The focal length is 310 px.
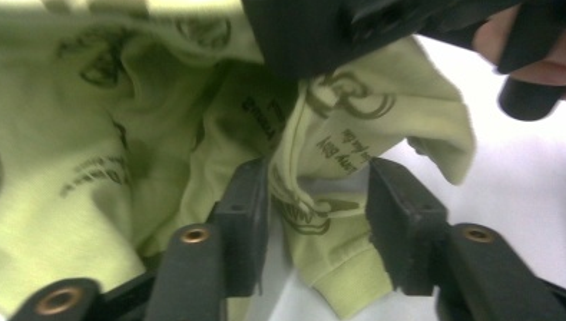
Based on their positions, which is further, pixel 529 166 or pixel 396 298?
pixel 529 166

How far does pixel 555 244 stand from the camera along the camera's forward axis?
0.204 m

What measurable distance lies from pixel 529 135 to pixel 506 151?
0.043 m

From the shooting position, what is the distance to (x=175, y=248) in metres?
0.062

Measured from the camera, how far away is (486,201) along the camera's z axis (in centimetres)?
21.9

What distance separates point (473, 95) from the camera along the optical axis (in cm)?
31.5

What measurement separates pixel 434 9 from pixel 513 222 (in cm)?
20.3

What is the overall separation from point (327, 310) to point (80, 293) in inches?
5.27

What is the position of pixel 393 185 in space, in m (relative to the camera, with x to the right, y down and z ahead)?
(0.030, 0.007, 0.083)

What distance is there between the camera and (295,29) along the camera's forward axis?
0.227ft

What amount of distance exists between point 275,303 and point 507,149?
236mm

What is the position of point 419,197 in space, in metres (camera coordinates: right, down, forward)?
(0.034, 0.009, 0.076)

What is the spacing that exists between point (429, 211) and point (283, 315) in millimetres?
115

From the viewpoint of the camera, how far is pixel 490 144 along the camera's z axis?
0.263m

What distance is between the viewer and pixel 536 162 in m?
0.255

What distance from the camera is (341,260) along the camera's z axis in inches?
6.66

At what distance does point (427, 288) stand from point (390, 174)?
0.104ft

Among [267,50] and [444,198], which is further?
[444,198]

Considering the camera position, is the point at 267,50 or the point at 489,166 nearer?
the point at 267,50

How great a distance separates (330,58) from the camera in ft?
0.247

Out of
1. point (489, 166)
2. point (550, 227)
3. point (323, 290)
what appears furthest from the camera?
point (489, 166)

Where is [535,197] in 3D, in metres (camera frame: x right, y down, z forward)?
(0.191, 0.028, 0.229)

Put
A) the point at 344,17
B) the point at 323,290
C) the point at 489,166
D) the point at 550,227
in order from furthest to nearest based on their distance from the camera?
the point at 489,166, the point at 550,227, the point at 323,290, the point at 344,17
